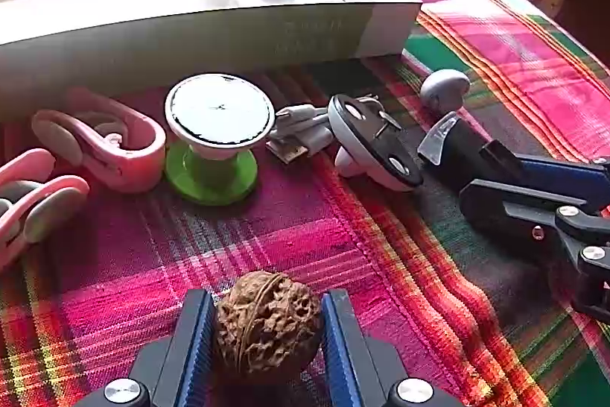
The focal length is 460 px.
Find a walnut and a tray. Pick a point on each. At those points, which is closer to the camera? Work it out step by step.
Walnut: pixel (267, 326), depth ≈ 10.7 cm
Tray: pixel (154, 53), depth ≈ 17.5 cm
Depths: 10.7 < 17.5
Closer to the camera: walnut
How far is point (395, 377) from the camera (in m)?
0.083
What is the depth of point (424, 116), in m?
0.214
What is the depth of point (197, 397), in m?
0.089
